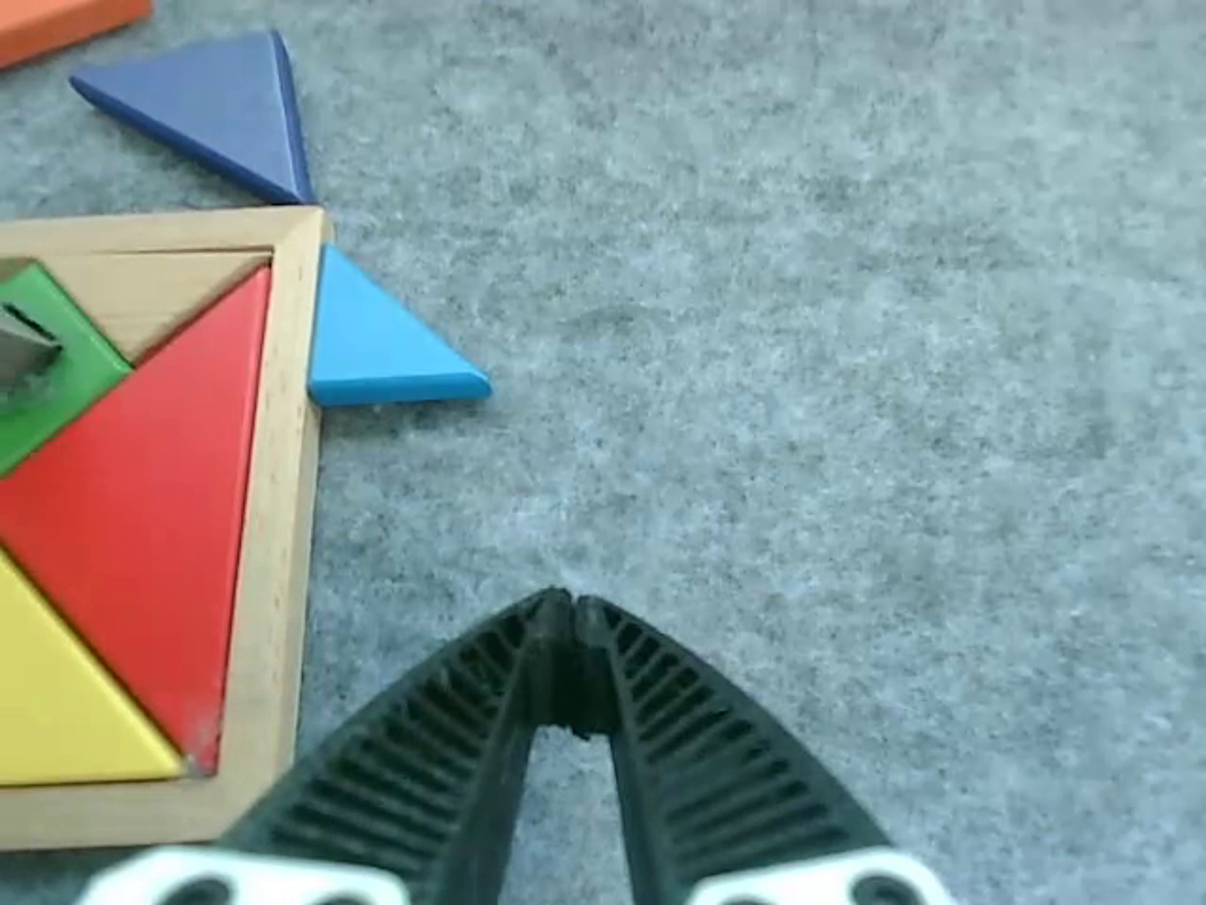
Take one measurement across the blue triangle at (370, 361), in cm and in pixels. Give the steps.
Actual size ≈ 2.3 cm
Endpoints: (336, 403), (411, 314)
Size in pixels = √((411 − 336)² + (403 − 314)²) = 116 px
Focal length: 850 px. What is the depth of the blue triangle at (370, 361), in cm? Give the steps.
Distance from the camera = focal length × actual size ÷ size in pixels = 850 × 2.3 ÷ 116 = 16.9 cm
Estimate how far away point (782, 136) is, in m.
0.188
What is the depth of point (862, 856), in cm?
7.8
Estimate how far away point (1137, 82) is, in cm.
19.4
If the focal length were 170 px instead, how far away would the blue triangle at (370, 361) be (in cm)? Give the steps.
Distance from the camera = focal length × actual size ÷ size in pixels = 170 × 2.3 ÷ 116 = 3.4 cm
